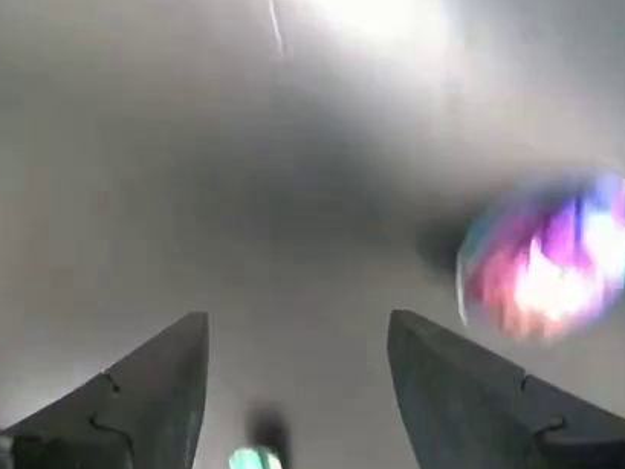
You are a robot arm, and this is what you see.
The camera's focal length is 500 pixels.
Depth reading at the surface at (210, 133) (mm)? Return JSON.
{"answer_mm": 176}
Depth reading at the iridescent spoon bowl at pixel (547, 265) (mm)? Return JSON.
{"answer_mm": 173}
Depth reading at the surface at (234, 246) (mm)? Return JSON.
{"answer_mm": 184}
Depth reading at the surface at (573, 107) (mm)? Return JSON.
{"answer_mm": 172}
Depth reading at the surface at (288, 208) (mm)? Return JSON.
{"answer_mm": 180}
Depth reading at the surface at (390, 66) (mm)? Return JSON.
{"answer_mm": 171}
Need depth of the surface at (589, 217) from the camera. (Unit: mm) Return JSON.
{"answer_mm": 172}
